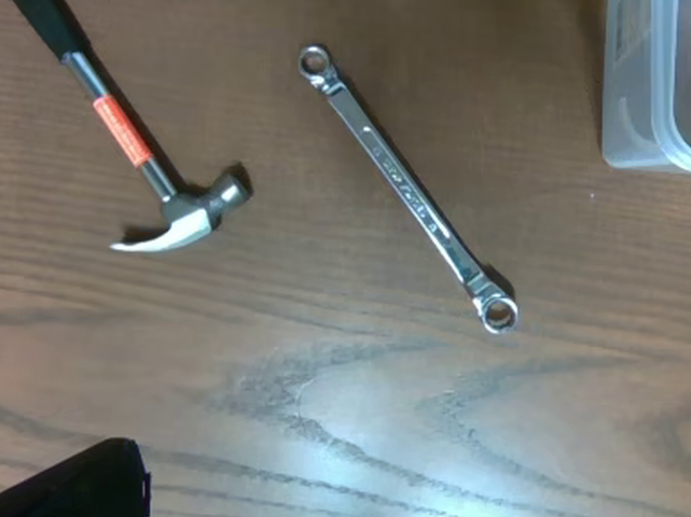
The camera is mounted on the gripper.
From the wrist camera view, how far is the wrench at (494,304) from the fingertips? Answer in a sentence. The separation between the fingertips and the wrench at (494,304) measures 200 mm.
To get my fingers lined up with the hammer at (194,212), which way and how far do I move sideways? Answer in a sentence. Lining my fingers up with the hammer at (194,212) takes a sideways move of 111 mm to the left.
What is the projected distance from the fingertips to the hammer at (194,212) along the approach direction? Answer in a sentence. The forward distance from the fingertips along the approach axis to the hammer at (194,212) is 187 mm.
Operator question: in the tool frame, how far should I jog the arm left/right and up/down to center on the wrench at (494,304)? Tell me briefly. Shift 31 mm to the right and 72 mm down.
